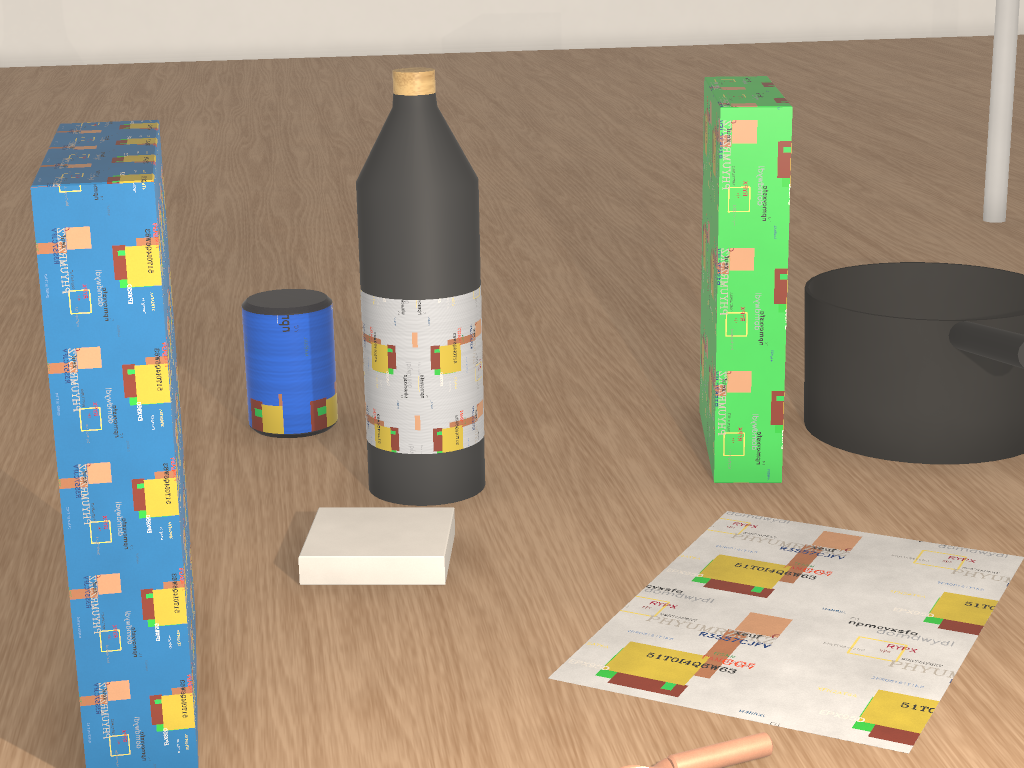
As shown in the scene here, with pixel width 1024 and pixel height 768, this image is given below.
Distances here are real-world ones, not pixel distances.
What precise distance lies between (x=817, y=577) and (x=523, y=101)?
236.6cm

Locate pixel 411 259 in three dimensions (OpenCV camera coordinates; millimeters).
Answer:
(-71, -87, 1239)

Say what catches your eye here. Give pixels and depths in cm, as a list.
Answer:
- can (290, 362): 142.5 cm
- bottle (421, 305): 124.8 cm

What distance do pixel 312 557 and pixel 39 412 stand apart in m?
0.48

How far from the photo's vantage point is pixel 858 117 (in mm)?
3134

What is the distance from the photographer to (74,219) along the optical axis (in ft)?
2.71

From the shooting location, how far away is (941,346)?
133.0cm

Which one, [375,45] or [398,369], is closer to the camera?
[398,369]

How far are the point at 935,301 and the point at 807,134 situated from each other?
4.876ft

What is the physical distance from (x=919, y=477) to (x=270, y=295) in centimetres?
54.2

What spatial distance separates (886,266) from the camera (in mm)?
1511

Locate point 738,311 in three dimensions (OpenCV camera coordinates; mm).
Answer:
(165, -53, 1288)

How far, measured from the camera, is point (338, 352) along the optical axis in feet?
5.57

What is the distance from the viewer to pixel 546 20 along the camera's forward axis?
14.082ft

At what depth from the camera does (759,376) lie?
1.30 metres

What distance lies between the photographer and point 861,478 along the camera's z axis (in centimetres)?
133.2

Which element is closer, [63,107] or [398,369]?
[398,369]

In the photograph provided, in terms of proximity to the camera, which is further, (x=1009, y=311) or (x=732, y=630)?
(x=1009, y=311)
